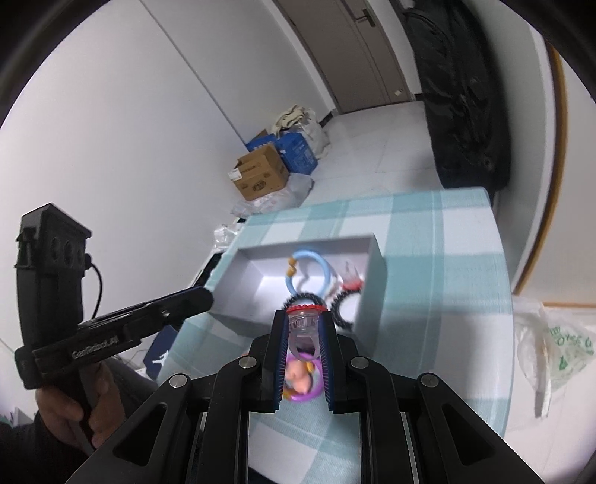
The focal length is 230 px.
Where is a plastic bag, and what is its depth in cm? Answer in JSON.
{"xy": [290, 197], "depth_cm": 118.9}
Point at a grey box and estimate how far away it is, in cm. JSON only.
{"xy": [249, 293], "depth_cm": 30.8}
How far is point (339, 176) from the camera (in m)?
1.292
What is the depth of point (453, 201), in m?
0.254
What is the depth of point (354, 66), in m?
1.658
